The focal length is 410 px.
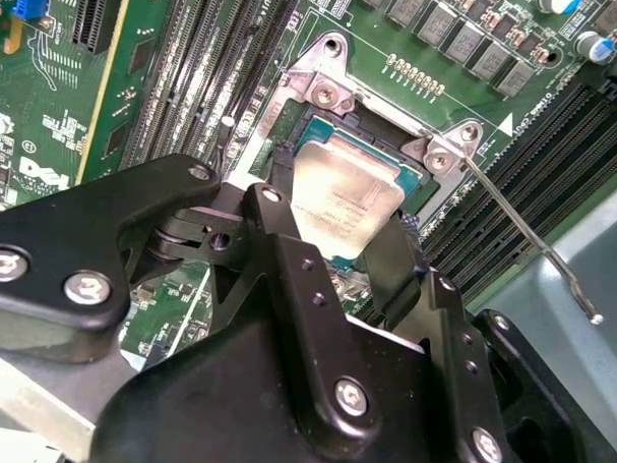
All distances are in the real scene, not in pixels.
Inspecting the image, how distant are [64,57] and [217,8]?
56 millimetres

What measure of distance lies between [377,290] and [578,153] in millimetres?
87

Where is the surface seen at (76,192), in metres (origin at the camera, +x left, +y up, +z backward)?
(0.045, 0.008, -0.078)

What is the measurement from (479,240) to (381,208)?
47 millimetres

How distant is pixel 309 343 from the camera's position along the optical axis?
0.07 meters

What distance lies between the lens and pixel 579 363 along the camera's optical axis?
138mm

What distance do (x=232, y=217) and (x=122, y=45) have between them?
0.171 feet

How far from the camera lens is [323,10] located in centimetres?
12.0

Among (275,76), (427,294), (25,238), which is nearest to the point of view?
(25,238)

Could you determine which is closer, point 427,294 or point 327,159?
point 427,294

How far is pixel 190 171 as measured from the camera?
0.337 feet

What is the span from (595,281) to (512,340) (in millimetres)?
69

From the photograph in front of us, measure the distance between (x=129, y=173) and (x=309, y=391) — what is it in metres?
0.06

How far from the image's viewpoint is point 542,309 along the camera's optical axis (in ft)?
0.53

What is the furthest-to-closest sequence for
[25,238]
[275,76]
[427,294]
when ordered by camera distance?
[275,76], [427,294], [25,238]

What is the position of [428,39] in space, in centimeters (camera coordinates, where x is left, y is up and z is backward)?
(-3.6, 5.7, -11.9)

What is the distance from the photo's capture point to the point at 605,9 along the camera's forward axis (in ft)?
0.38

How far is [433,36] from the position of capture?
0.12 metres

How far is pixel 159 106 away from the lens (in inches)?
5.38

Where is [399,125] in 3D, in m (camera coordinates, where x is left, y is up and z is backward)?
(-0.030, 0.035, -0.133)

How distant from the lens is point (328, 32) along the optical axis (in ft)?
0.41

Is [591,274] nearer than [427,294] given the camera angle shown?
No

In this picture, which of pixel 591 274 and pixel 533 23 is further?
pixel 591 274
